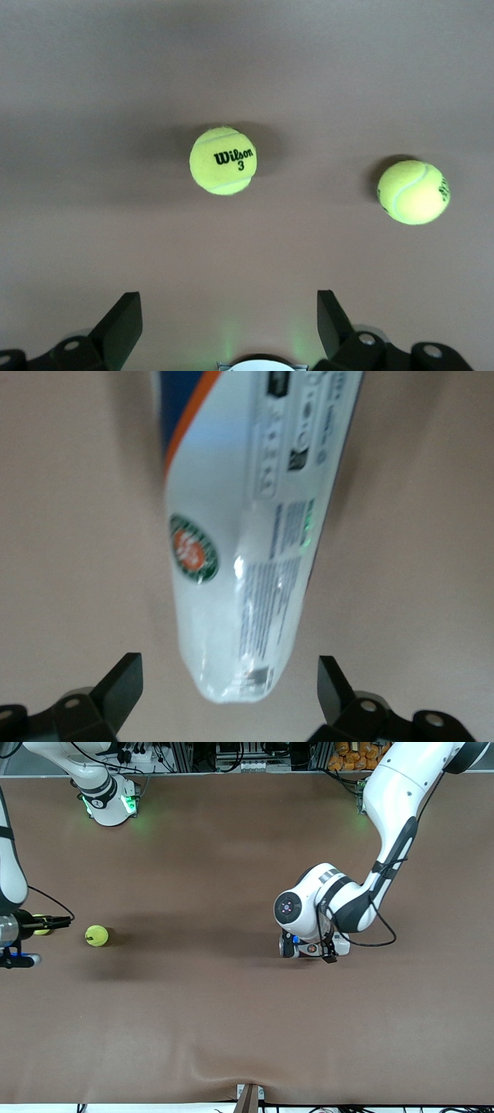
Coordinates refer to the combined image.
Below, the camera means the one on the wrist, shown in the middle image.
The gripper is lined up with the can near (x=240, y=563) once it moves 0.7 centimetres to the right and 6.5 centimetres up.
